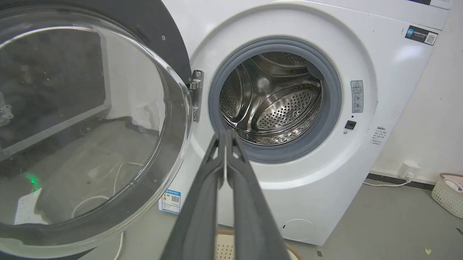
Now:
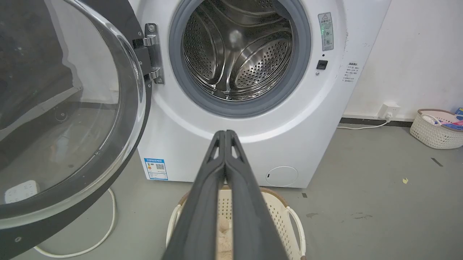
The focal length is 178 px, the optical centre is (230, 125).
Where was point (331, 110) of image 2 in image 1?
[356, 169]
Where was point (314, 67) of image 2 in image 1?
[343, 126]
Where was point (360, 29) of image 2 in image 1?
[390, 98]
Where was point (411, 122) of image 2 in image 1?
[432, 186]
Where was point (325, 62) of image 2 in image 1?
[354, 123]
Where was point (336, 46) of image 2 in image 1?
[365, 110]
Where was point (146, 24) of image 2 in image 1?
[194, 71]
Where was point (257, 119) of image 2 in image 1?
[281, 167]
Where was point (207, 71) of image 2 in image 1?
[231, 110]
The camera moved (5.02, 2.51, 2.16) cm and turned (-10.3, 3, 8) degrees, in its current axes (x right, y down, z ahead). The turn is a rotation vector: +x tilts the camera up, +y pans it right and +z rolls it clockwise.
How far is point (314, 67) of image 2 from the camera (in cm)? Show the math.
Match in image 1: (343, 126)
Lens distortion: small
Corrected for the turn = (343, 126) rotated by (10.3, -3, -8) degrees = (330, 79)
Shift in x = 330 - 314 = 16 px
Pixels from centre = 330 - 230 = 100 px
Depth = (focal length × move right - pixels from centre × move ahead) / shift = (178 × 5.02 - 100 × 2.16) / 16 = (893.56 - 216) / 16 = 677.56 / 16 = 42.3 cm
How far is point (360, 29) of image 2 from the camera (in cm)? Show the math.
Match in image 1: (390, 98)
Lens distortion: too large to triangulate
Estimated depth ≈ 36.4 cm
